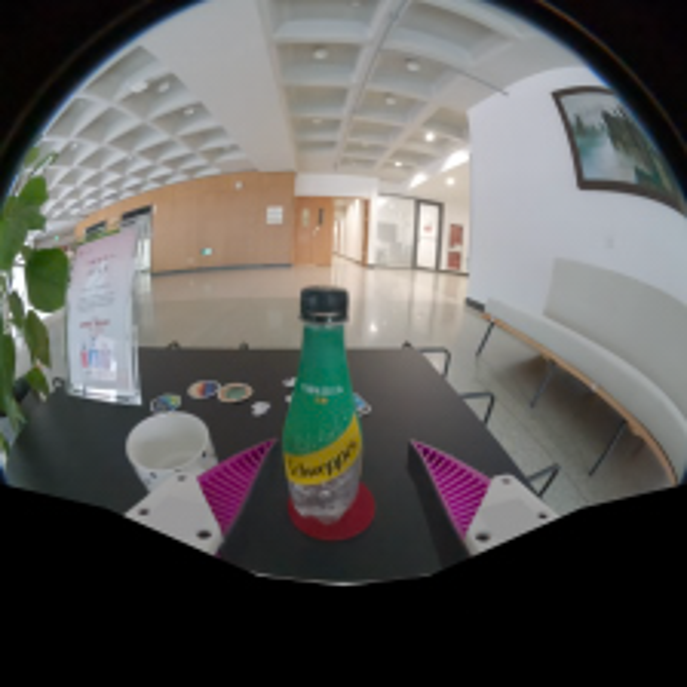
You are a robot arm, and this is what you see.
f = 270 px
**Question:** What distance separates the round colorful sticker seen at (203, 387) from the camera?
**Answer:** around 43.1 cm

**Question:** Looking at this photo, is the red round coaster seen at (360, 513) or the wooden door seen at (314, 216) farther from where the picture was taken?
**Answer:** the wooden door

